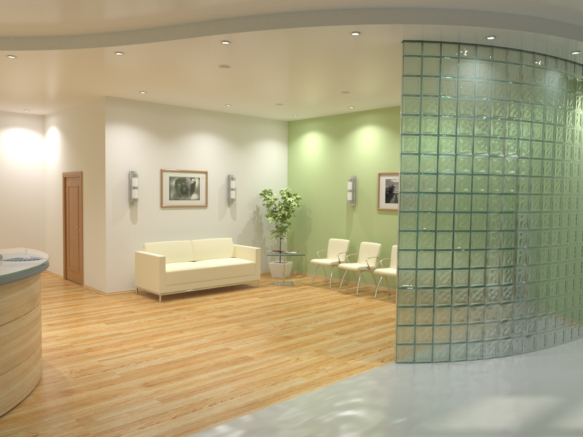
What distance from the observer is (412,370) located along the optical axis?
5114 mm

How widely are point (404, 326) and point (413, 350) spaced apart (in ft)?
0.92

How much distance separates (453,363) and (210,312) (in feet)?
11.8

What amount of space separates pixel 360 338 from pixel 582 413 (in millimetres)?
2593

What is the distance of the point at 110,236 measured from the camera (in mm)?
8564

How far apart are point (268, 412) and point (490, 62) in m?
4.12

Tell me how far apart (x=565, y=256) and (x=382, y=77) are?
3223 millimetres

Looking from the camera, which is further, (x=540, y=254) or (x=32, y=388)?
(x=540, y=254)

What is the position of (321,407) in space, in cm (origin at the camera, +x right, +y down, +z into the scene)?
(25, 158, 421)

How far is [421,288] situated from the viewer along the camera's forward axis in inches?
209

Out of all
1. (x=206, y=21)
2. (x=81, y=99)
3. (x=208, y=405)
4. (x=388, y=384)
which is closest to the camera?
(x=208, y=405)

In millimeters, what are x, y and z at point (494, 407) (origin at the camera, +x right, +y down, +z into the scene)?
(1709, 1594, 4252)

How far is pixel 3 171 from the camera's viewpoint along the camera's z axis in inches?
404

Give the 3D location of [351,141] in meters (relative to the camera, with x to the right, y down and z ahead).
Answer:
(1.17, -1.49, 9.82)

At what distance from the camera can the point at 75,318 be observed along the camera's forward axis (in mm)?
6988

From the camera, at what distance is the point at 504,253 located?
5507 mm

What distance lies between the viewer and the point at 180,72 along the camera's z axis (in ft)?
21.9

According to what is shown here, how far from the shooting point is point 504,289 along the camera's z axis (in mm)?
5538

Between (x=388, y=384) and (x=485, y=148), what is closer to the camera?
(x=388, y=384)

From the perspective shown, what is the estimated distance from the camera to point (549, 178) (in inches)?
227

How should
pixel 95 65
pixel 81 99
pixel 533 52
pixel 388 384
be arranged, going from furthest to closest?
pixel 81 99
pixel 95 65
pixel 533 52
pixel 388 384

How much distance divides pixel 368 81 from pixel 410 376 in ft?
13.3

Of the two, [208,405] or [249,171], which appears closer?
[208,405]
